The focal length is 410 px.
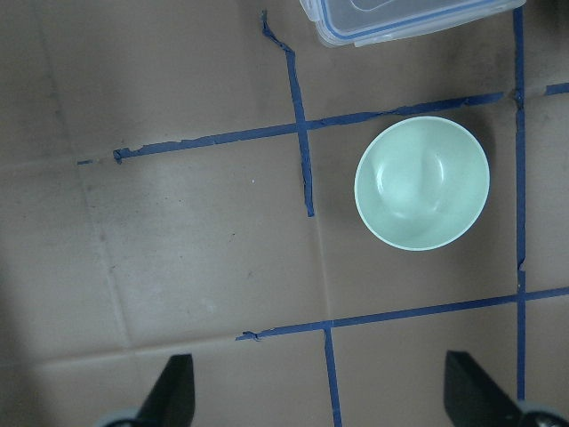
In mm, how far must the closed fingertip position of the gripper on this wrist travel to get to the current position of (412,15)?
304

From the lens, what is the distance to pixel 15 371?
1.665ft

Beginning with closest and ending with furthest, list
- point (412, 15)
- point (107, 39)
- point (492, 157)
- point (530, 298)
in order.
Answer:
1. point (412, 15)
2. point (107, 39)
3. point (492, 157)
4. point (530, 298)

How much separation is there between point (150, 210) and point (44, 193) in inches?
4.63

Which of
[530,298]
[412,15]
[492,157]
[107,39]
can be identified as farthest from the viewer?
[530,298]

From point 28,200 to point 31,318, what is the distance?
0.480 feet

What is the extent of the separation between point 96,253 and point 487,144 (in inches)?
18.03

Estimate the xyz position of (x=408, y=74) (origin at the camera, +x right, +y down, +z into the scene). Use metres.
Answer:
(0.125, -0.144, 0.434)

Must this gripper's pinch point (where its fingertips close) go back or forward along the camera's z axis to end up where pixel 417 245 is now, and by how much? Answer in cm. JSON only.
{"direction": "forward", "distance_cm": 27.2}

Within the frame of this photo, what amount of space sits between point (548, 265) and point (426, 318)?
0.156 metres

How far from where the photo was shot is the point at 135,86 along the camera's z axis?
431 millimetres

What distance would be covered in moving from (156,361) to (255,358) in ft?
0.400

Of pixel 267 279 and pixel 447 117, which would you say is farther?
pixel 267 279

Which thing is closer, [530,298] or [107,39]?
[107,39]

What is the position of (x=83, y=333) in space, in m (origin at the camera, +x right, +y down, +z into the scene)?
(-0.250, 0.148, 0.496)

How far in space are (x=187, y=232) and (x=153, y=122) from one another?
0.415ft

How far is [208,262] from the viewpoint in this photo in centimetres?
47.8

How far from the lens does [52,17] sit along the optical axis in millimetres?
415

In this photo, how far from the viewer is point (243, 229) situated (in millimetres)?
469

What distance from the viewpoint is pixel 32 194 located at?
1.494 ft

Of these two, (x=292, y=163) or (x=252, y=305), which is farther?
(x=252, y=305)

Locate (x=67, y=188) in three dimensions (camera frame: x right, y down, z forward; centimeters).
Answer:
(-24.7, -2.5, 45.4)

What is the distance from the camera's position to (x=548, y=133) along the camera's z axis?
0.449 meters

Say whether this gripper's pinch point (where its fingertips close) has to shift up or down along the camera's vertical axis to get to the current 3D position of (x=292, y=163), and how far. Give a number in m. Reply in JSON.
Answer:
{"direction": "up", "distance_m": 0.112}

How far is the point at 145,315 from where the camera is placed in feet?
1.614

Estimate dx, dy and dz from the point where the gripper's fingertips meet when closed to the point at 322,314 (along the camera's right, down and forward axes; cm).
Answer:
(2.8, 6.5, 33.5)

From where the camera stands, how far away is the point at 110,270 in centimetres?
47.8
